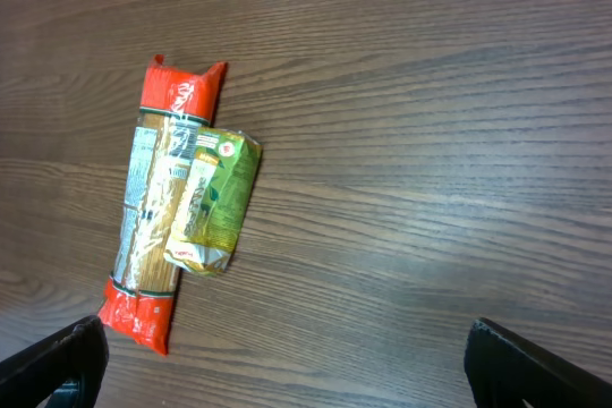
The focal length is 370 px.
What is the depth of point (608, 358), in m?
0.240
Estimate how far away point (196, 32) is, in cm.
41.4
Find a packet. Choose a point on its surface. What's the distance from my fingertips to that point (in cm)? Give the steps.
Where the fingertips would meet: at (284, 337), depth ≈ 9.5 cm
Packet: at (214, 198), depth ≈ 33.6 cm
Forward = object depth - fingertip depth = 33.6 - 9.5 = 24.1 cm
Right of the fingertips ≈ -6.4 cm
Down from the fingertips ≈ -3.8 cm
Distance = √(forward² + right² + down²) = √(24.1² + (-6.4)² + (-3.8)²) = 25.2 cm
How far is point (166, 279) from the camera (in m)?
0.373
